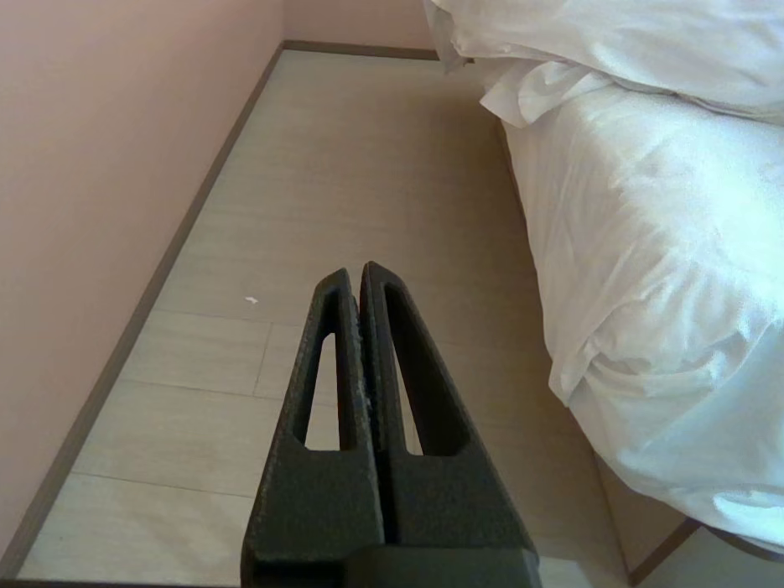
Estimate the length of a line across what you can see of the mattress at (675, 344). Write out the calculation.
True span ≈ 44.3 cm
Opposite edges: (675, 98), (675, 507)
Apparent span = 507 − 98 = 409 px
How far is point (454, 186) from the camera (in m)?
1.475
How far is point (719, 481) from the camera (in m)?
0.502
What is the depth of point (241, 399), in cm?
96.9
